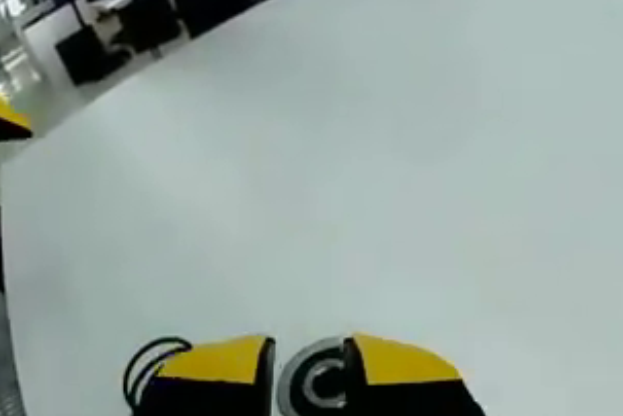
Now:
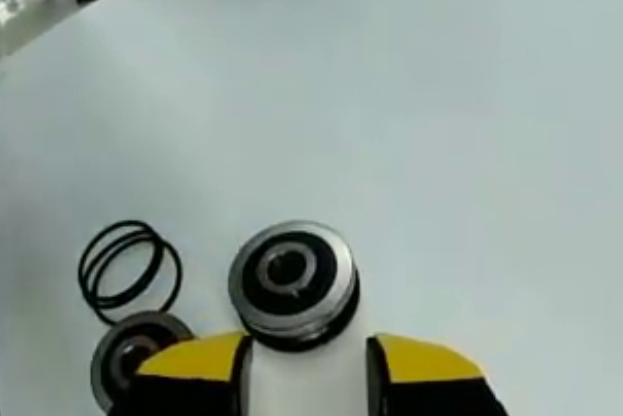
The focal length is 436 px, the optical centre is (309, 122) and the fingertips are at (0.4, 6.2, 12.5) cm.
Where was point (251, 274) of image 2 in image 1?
[298, 389]
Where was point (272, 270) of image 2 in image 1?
[316, 386]
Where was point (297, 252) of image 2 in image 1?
[337, 367]
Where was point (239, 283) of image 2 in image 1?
[286, 395]
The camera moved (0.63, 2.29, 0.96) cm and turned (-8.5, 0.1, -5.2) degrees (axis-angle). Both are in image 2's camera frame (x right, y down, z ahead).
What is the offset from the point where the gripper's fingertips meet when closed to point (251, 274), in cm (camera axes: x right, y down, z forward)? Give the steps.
Match in image 1: (298, 389)
Lens distortion: too large to triangulate
Depth ≈ 13.5 cm
Right of the camera ≈ -1.9 cm
Down from the camera ≈ 5.0 cm
Offset = (right, down, depth) − fingertips = (-1.9, 5.0, 13.5) − (0.4, 6.2, 12.5) = (-2.3, -1.2, 1.0) cm
If I closed now, would that point be between the fingertips? maybe
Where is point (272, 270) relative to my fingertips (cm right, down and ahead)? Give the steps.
Match in image 1: (316, 386)
Lens distortion: too large to triangulate
Depth ≈ 13.4 cm
Right of the camera ≈ -1.2 cm
Down from the camera ≈ 4.8 cm
Offset = (right, down, depth) − fingertips = (-1.2, 4.8, 13.4) − (0.4, 6.2, 12.5) = (-1.6, -1.4, 0.9) cm
If I closed now, would that point be between the fingertips? maybe
